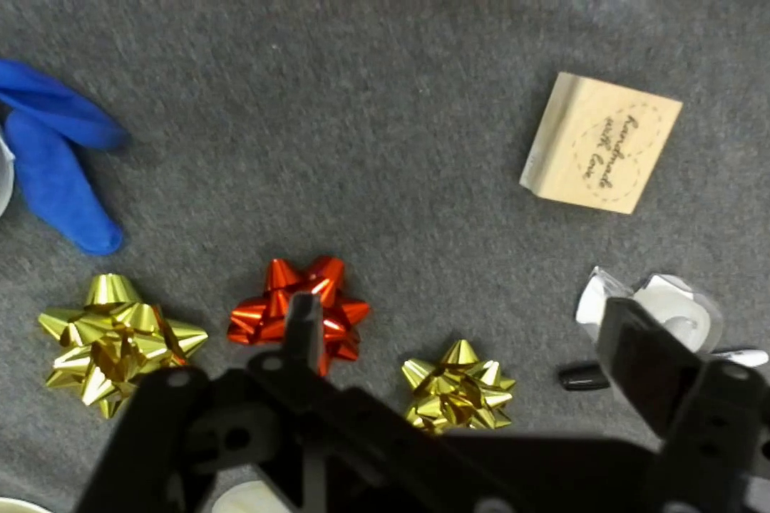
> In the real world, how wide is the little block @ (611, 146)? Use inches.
2.1 inches
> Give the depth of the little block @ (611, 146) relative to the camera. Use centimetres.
22.3 centimetres
